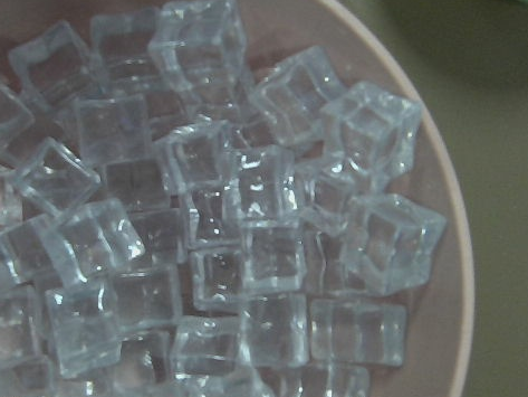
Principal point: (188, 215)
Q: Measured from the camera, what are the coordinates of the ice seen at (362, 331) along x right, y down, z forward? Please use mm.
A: (60, 40, 180)
